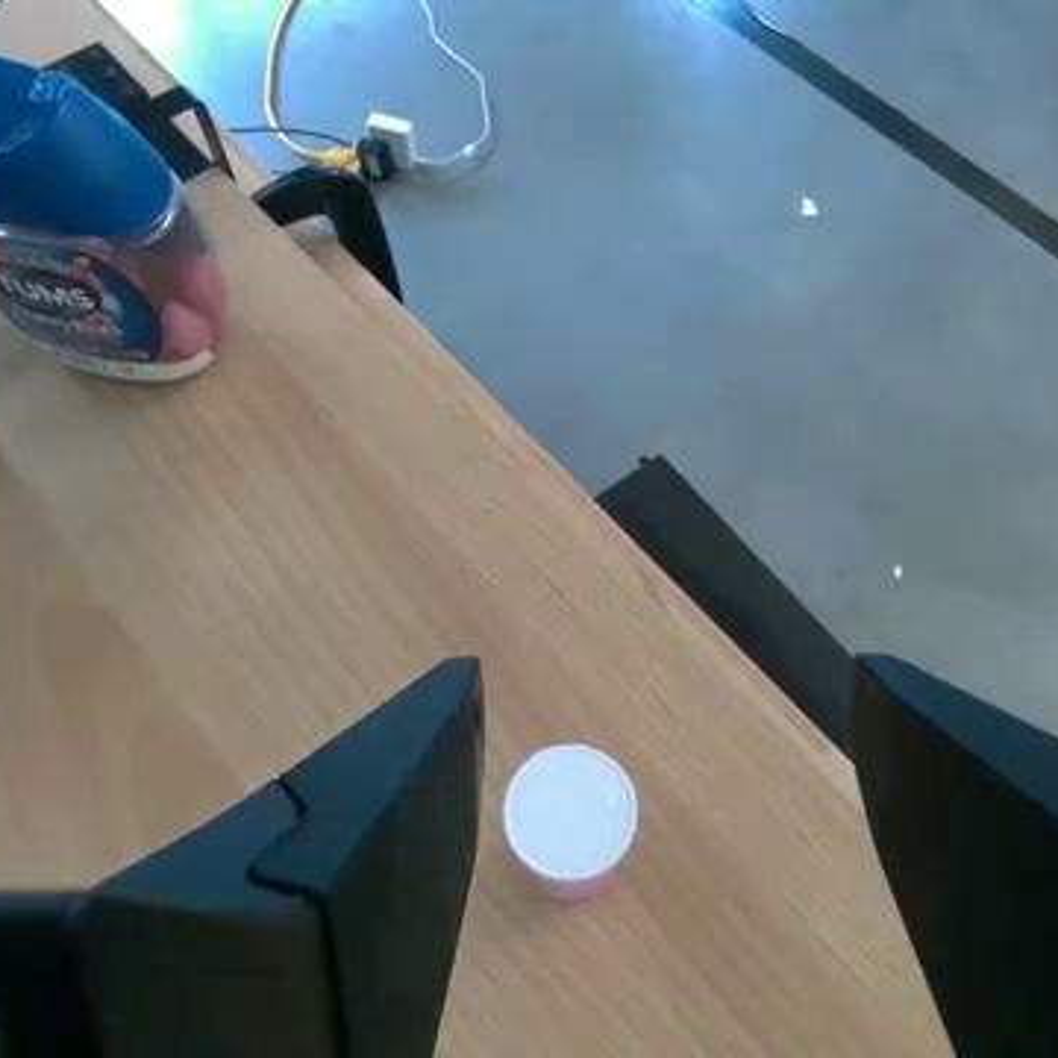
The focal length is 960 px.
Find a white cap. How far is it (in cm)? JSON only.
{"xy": [568, 806], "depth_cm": 18.6}
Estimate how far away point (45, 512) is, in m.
0.279
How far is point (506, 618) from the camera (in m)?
0.269
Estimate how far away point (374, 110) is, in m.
1.797
